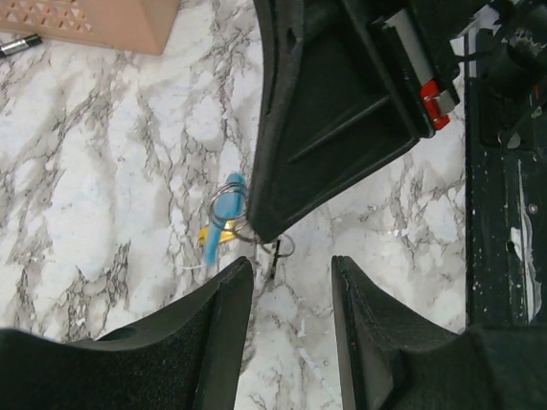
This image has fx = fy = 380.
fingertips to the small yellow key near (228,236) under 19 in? yes
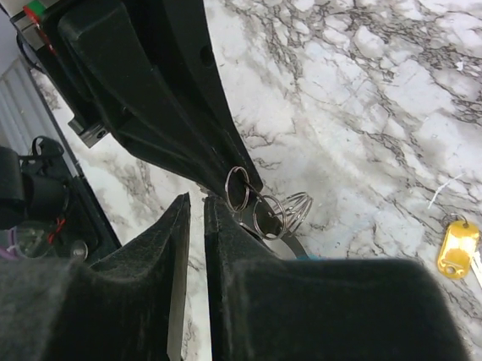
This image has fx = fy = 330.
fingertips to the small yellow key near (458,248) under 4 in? no
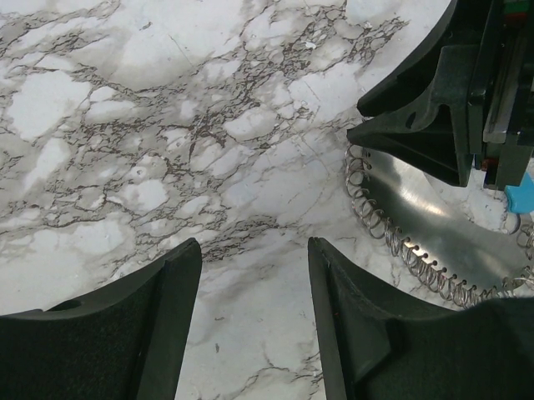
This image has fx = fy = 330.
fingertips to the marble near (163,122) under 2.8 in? no
